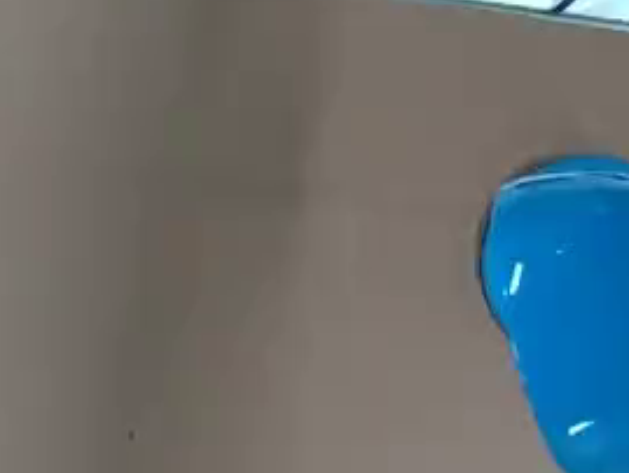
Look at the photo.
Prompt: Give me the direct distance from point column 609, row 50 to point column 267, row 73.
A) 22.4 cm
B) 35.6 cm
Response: A)

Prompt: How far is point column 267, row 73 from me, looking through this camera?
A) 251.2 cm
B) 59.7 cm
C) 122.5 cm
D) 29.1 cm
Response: B)

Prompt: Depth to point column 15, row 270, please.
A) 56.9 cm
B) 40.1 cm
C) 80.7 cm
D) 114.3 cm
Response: A)

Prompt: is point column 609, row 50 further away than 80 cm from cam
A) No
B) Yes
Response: A)

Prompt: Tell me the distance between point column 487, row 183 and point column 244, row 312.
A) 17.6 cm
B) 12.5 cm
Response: A)

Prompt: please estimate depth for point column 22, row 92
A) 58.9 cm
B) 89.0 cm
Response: A)

